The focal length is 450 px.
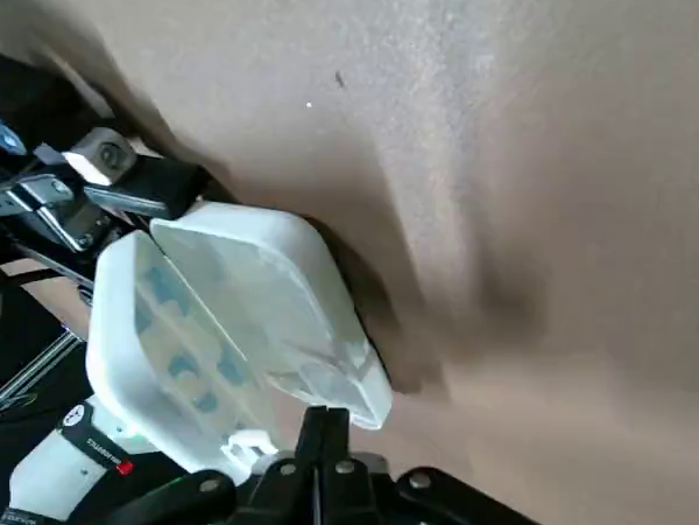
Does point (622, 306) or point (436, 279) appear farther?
point (436, 279)

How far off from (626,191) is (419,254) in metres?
0.054

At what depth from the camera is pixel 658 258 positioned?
0.265 feet

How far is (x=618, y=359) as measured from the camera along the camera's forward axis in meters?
0.104

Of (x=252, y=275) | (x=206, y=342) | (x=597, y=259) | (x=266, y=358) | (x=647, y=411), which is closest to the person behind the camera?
(x=597, y=259)

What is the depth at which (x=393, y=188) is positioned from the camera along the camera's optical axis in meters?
0.109

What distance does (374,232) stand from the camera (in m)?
0.125

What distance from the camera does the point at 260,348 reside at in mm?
192

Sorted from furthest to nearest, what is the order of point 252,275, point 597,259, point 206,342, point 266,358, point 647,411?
point 266,358, point 206,342, point 252,275, point 647,411, point 597,259

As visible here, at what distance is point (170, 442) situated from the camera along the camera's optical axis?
149 mm

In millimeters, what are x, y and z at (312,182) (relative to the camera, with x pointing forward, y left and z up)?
(125, 10, 22)

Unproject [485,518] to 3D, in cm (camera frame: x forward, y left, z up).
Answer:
(8.7, -2.7, -5.0)

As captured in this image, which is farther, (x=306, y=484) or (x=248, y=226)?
(x=248, y=226)

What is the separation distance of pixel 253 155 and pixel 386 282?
0.180 feet

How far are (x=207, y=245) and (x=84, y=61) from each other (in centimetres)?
7.6

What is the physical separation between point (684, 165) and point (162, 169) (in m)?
0.145

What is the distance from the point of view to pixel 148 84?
0.457 ft

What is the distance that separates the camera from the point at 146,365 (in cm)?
13.8

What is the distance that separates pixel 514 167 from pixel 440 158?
0.051 ft

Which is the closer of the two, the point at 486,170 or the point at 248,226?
the point at 486,170

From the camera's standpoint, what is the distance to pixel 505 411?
15.3 centimetres

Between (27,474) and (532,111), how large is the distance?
2.847 feet

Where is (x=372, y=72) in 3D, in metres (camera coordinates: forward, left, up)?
(0.089, -0.004, 0.037)
